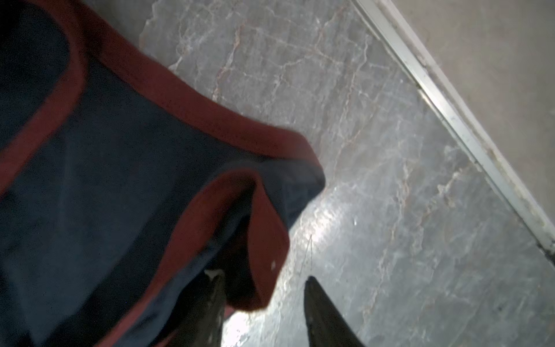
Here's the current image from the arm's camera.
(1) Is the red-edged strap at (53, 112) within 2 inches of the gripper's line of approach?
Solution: No.
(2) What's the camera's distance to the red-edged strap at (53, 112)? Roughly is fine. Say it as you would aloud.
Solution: Four inches.
